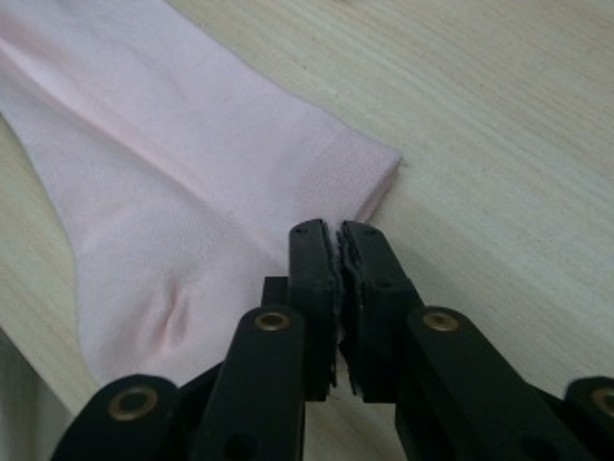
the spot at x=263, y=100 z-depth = 11.6 cm
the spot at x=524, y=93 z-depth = 12.3 cm
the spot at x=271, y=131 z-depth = 11.1 cm
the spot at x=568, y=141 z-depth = 11.8 cm
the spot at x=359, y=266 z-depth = 8.0 cm
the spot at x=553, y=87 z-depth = 12.2 cm
